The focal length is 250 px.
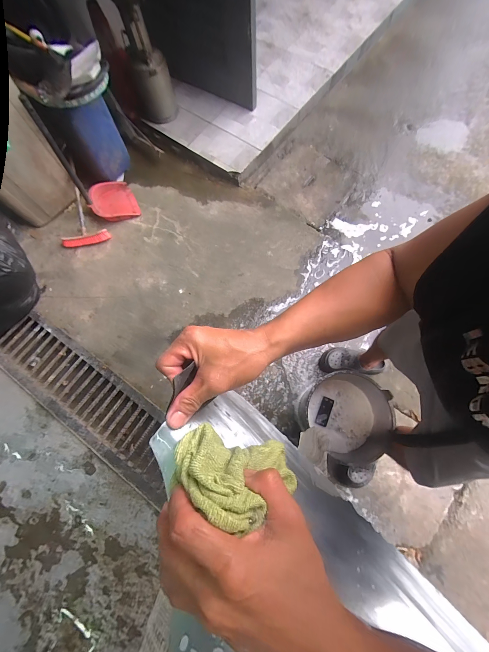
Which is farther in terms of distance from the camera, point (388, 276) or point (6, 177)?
point (6, 177)

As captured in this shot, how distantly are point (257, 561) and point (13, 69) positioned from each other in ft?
5.970

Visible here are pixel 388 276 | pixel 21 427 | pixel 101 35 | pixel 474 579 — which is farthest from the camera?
pixel 101 35

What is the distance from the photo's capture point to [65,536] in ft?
3.469

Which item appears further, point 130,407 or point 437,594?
point 130,407

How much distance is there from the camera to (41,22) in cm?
104.5

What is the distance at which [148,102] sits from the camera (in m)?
1.573

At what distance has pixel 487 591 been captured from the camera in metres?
0.951

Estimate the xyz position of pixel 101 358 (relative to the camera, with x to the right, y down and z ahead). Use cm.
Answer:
(-70.7, 15.8, 125.3)

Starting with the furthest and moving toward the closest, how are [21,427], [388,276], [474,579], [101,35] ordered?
[101,35] → [21,427] → [474,579] → [388,276]

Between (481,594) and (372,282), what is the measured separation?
4.713 feet

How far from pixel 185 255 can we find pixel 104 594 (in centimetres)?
152.0

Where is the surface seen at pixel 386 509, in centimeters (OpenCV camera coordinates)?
(57.6, 74.8, 103.5)

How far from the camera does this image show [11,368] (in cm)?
126.0

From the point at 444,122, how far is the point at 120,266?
2604mm

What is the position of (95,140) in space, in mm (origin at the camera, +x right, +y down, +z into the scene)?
(-801, -996, 1364)

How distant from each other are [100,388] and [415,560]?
152.5cm

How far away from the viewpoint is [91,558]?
3.372 feet

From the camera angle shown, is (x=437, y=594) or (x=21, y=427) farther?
(x=21, y=427)

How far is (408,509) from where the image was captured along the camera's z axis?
1.035 meters

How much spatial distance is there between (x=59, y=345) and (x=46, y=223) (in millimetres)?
758

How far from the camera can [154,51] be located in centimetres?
137.8

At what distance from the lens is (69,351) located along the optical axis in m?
1.281
